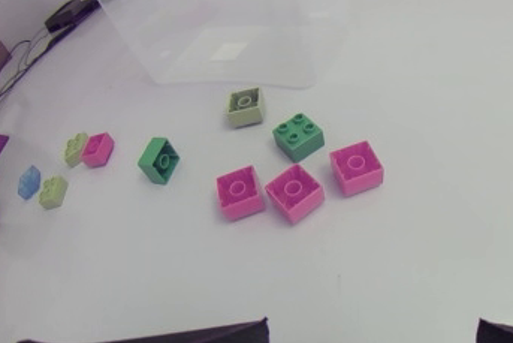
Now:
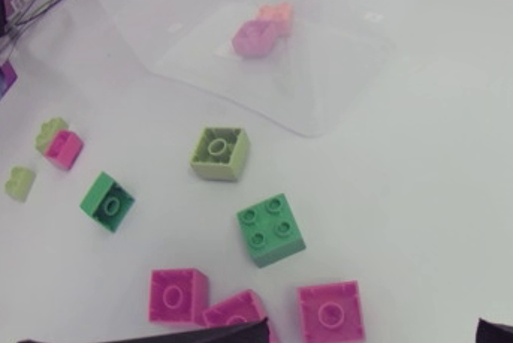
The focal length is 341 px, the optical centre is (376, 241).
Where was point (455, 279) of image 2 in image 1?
[429, 137]
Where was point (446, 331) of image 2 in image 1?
[435, 166]
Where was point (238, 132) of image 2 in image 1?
[257, 90]
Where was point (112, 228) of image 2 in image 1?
[165, 181]
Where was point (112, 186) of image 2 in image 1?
[165, 144]
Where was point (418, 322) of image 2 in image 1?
[414, 165]
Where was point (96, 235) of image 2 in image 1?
[150, 192]
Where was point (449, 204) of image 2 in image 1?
[410, 100]
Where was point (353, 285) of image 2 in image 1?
[365, 142]
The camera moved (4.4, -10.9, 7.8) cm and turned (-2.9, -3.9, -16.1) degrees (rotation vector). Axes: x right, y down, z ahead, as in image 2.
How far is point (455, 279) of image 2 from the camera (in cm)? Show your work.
Same point in image 1: (429, 137)
Lens distortion: small
With the camera's turn undone = (429, 137) rotated by (2.9, 3.9, 16.1) degrees = (484, 139)
Disparity in y = 139 - 279 = -140 px
Pixels from centre = 139 - 241 = -102 px
Depth = (focal length * move down - pixels from centre * move ahead) / disparity = (341 * (-10.9) - (-102) * 7.8) / (-140) = (-3716.9 - (-795.6)) / (-140) = -2921.3 / (-140) = 20.9 cm
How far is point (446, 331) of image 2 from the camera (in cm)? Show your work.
Same point in image 1: (435, 166)
Lens distortion: small
With the camera's turn undone = (435, 166) rotated by (2.9, 3.9, 16.1) degrees = (481, 170)
Disparity in y = 170 - 331 = -161 px
Pixels from centre = 170 - 241 = -71 px
Depth = (focal length * move down - pixels from centre * move ahead) / disparity = (341 * (-10.9) - (-71) * 7.8) / (-161) = (-3716.9 - (-553.8)) / (-161) = -3163.1 / (-161) = 19.6 cm
